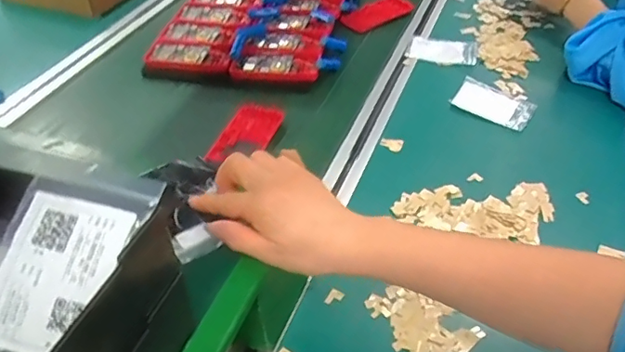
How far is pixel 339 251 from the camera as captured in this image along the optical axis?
384 millimetres

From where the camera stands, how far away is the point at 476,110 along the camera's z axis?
0.710m

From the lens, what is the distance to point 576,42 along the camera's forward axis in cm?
73.8

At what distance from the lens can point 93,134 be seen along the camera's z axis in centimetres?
82.0

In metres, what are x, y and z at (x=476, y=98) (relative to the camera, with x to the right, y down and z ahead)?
(0.219, -0.103, 0.718)

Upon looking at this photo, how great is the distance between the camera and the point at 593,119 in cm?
72.6

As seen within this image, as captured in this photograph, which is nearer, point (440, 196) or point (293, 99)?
point (440, 196)

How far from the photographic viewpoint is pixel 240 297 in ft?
1.310

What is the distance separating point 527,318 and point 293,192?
0.190 meters

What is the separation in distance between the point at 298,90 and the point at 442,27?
0.290m

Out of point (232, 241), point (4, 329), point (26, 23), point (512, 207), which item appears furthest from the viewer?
point (26, 23)

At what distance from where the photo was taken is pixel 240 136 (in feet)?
2.231

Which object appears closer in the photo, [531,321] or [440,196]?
[531,321]

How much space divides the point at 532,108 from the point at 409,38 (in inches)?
9.46

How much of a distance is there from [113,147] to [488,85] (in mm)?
541

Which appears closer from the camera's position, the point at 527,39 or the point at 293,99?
the point at 293,99

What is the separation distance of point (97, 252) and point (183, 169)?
197 millimetres

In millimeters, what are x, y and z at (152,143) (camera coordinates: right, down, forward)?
(-229, -46, 820)

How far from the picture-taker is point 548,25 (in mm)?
890

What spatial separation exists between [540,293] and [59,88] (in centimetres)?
71.9

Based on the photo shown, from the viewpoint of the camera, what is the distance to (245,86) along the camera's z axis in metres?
0.780

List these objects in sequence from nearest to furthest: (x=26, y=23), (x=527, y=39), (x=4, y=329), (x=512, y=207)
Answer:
(x=4, y=329)
(x=512, y=207)
(x=527, y=39)
(x=26, y=23)

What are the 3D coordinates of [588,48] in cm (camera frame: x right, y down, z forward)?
(37.7, -17.5, 72.6)
